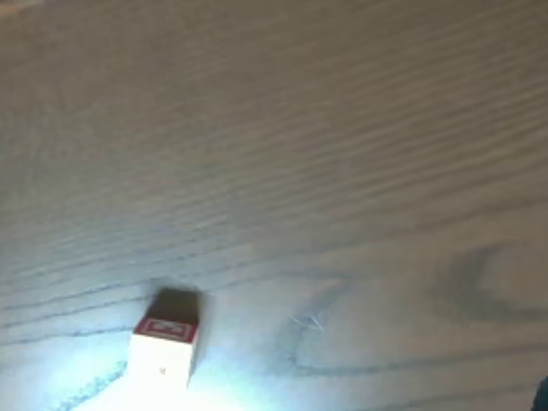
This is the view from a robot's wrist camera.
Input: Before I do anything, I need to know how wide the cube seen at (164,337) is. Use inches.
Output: Approximately 1.2 in.
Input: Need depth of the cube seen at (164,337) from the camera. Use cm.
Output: I'd estimate 30.0 cm.
